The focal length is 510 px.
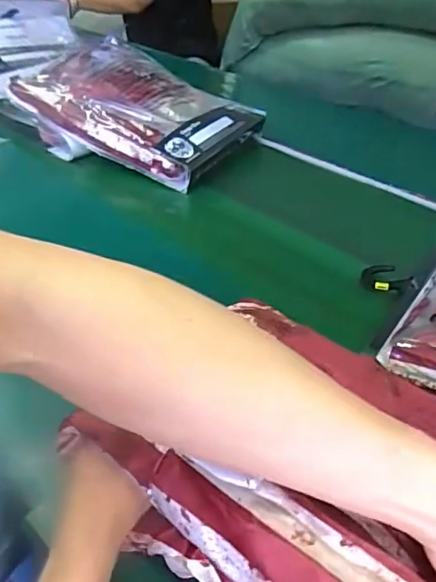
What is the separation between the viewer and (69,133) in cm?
96.5

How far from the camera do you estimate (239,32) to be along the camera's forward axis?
6.454ft

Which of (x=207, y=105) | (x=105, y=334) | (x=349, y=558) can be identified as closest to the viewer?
(x=105, y=334)

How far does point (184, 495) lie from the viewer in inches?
11.98

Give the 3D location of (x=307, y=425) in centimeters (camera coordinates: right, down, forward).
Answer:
(4.3, 6.5, 24.3)

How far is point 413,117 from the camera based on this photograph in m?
1.537

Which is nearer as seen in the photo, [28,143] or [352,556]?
[352,556]

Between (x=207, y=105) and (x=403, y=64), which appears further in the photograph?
(x=403, y=64)

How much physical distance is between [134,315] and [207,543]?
0.148 metres

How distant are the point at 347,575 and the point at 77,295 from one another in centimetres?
20.0

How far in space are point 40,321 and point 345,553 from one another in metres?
0.202

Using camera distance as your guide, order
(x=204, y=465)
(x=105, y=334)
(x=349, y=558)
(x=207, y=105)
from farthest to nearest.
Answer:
(x=207, y=105), (x=204, y=465), (x=349, y=558), (x=105, y=334)

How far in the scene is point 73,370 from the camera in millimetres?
247

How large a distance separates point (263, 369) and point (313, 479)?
0.218 feet

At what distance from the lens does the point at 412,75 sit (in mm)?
1565

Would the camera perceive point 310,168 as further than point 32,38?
No

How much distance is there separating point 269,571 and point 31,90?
95.9cm

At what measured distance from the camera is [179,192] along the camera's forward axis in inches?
35.98

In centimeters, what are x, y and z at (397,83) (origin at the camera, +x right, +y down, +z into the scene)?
(55.4, -63.5, 159.7)

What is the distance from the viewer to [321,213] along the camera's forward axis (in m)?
1.106

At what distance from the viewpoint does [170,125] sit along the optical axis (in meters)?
0.932

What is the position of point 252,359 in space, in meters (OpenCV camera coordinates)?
(0.017, 0.033, 0.247)

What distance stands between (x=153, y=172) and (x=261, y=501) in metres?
0.708
